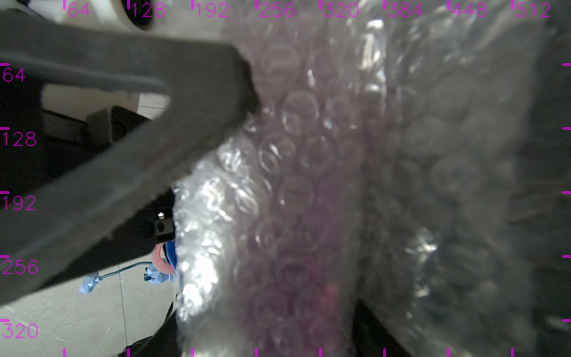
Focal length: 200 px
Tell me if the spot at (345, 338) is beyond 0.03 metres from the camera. yes
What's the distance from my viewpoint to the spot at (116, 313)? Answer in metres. It's 0.594 metres away.
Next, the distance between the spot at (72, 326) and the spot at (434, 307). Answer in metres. Roughly 0.848 metres.
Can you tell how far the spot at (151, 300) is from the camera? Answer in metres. Depth: 0.639 metres.
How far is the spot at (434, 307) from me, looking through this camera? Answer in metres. That's 0.066 metres.
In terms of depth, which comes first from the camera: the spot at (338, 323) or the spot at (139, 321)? It's the spot at (338, 323).
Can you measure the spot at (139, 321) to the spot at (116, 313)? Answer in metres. It comes to 0.071 metres.
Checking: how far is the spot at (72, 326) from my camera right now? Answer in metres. Around 0.548 metres.
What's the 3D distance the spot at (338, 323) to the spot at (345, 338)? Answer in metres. Looks like 0.011 metres.
